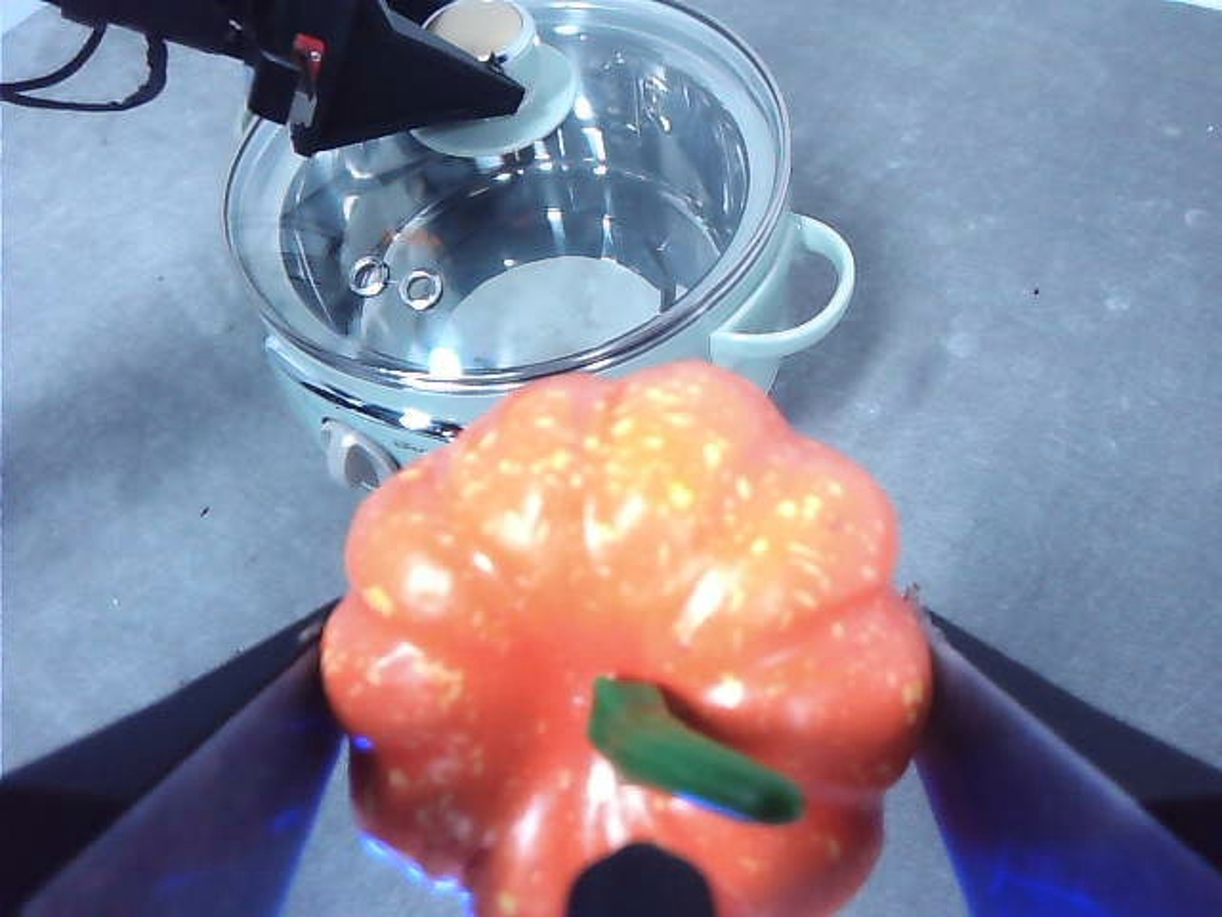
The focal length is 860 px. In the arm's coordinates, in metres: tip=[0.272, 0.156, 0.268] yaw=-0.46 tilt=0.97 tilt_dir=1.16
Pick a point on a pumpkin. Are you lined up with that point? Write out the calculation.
Pumpkin: at (621, 640)
Going straight down, the gripper lands at: (625, 621)
Error right in the picture ~ 0.002 m
Error up in the picture ~ -0.020 m
Picture right, in the arm's axes = (cos(yaw), sin(yaw)) = (cos(-0.46), sin(-0.46)) = (0.896, -0.444)
Picture up, in the arm's axes = (-sin(yaw), cos(yaw)) = (0.444, 0.896)
Move = error right * picture right + error up * picture up = 0.002 * (0.896, -0.444) + (-0.020) * (0.444, 0.896) = (-0.007, -0.019) m
Target = tip + move = (0.272, 0.156) + (-0.007, -0.019) = (0.265, 0.137) m
Distance to move = sqrt((-0.007)**2 + (-0.019)**2) = 0.02025 m
Lined up (within 0.02 m)? 0.02025 >= 0.02, so no
